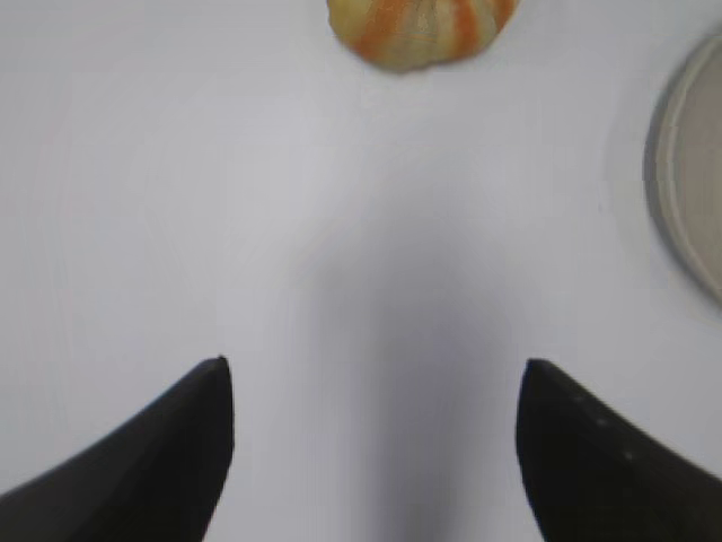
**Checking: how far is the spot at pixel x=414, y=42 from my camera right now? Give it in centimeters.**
~31.4 centimeters.

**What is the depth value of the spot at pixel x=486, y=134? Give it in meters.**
~0.346 meters.

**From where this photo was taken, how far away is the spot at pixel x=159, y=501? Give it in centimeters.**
~8.4 centimeters.

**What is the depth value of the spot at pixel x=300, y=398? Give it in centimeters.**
~35.4 centimeters.

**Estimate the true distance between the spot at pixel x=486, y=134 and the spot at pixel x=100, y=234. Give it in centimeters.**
~24.2 centimeters.

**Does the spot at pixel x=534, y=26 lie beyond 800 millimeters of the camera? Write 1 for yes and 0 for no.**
0

